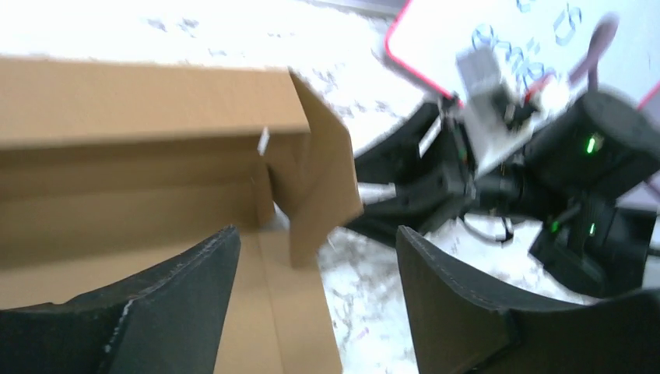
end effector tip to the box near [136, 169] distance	23.9 cm.
